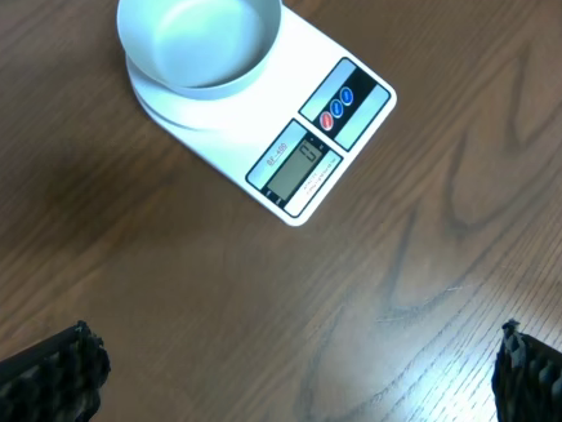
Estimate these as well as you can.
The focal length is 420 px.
Between pixel (471,17) and pixel (391,421), which is further from where the shot was taken? Answer in a sentence.

Pixel (471,17) is the farther one.

Depth estimate for pixel (509,13), please. Tell me briefly.

Around 15.6 in.

What is the depth value of pixel (454,119)? Tell me briefly.

Approximately 14.9 in.

Is the gap between the camera and pixel (210,84) smaller than 30 in? Yes or no?

yes

Pixel (387,146) is how far from the camera? Tell me briefly.

Approximately 14.8 in.

depth from camera for pixel (478,283)
Tell me briefly.

13.9 in, roughly.

